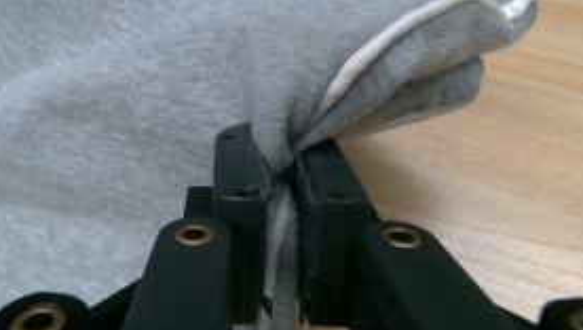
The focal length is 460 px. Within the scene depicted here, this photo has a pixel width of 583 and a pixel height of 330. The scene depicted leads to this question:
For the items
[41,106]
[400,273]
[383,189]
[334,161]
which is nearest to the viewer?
[400,273]

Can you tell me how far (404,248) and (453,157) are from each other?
0.412ft

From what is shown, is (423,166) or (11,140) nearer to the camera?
(11,140)

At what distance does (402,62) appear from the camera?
0.093m

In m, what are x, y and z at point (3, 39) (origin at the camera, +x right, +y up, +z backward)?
(-0.104, 0.046, -0.153)

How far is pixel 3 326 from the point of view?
0.172 feet

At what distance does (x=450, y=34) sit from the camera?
9.4cm

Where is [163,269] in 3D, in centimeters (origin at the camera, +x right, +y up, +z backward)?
(-1.8, -1.4, -6.2)

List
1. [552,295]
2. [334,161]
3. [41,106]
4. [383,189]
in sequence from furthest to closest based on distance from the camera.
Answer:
[383,189] → [552,295] → [41,106] → [334,161]

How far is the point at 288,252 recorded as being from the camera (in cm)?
9.6

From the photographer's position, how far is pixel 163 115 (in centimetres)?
12.5

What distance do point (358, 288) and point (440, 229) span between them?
105 millimetres

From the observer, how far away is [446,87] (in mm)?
108

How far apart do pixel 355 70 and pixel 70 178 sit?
3.87 inches

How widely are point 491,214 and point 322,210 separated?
4.69 inches

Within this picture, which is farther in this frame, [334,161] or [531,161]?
[531,161]

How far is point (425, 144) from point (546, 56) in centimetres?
6.7

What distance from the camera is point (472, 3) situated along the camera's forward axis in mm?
91

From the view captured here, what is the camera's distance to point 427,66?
0.098 m

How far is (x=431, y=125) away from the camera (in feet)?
0.640

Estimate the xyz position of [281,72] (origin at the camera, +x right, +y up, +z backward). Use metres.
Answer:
(-0.002, 0.020, -0.098)

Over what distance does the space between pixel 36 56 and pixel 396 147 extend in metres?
0.142

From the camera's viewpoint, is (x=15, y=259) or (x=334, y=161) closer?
(x=334, y=161)
